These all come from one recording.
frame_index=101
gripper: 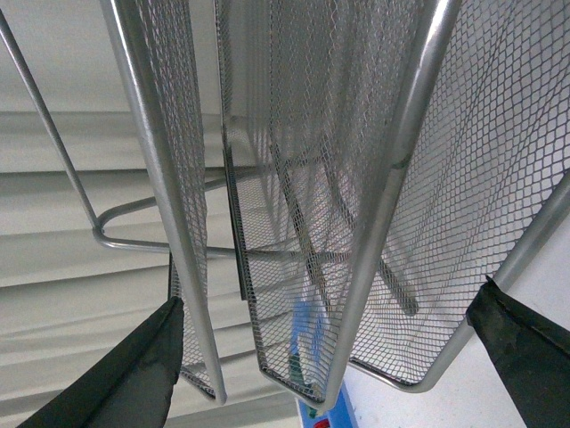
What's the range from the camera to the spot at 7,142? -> 38.7 centimeters
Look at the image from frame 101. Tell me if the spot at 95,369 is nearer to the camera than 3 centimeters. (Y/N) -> N
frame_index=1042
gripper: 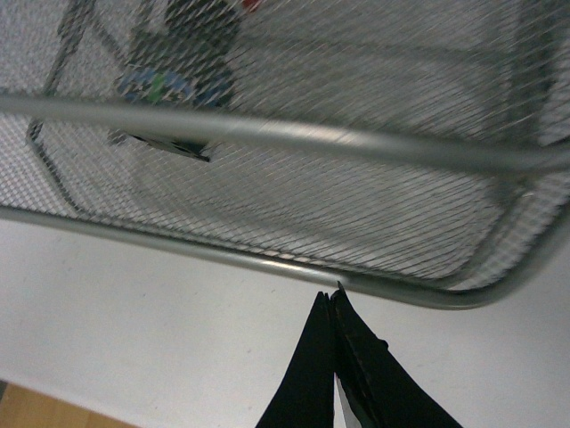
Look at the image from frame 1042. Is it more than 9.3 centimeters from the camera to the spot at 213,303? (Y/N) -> Y
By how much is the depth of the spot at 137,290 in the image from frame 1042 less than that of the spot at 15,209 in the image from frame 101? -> 18.6 centimeters
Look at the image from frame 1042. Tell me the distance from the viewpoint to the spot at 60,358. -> 23.9 centimeters
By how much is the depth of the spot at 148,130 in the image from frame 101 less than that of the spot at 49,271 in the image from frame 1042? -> 17.2 centimeters
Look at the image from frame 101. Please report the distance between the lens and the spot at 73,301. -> 56.6 centimeters
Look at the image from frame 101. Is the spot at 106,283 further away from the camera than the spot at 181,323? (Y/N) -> Y
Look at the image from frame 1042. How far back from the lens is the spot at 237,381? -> 21.3 centimeters
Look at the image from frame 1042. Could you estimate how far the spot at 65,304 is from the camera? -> 24.6 centimeters
